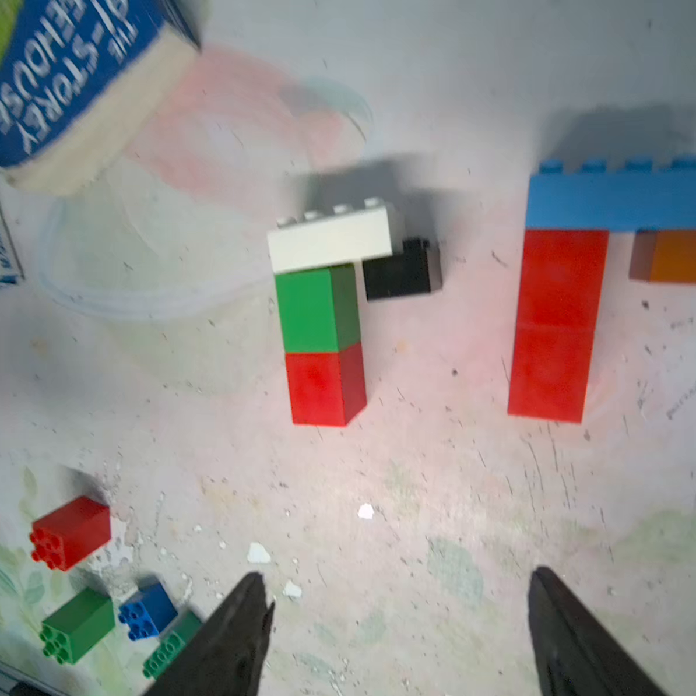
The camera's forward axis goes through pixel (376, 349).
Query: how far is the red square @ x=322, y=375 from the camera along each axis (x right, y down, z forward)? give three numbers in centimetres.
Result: (-3.5, 0.7, 21.1)
